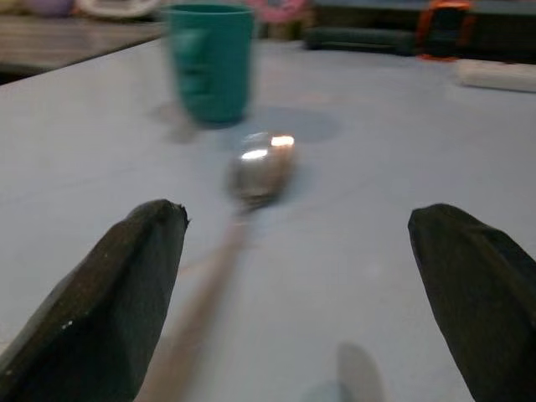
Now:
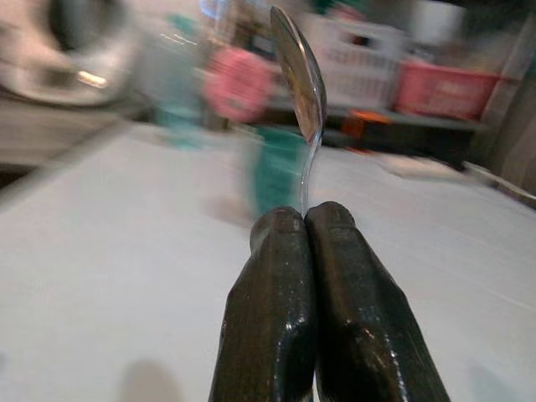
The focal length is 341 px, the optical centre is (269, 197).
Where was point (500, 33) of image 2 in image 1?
out of view
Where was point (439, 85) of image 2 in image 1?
out of view
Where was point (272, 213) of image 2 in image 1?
on the gripper
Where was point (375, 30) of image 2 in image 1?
out of view
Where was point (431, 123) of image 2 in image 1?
out of view
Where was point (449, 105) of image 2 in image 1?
out of view
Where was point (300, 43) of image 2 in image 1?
moved
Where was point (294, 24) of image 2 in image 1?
moved
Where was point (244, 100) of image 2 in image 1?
out of view
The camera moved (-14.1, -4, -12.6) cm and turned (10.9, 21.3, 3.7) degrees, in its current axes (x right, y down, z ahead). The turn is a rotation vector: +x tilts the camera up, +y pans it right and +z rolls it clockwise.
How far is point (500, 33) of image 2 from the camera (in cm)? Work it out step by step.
In image 1: out of view, so can't triangulate
Estimated depth: about 85.7 cm
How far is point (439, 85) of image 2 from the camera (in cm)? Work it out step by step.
In image 1: out of view, so can't triangulate
Estimated depth: about 88.5 cm
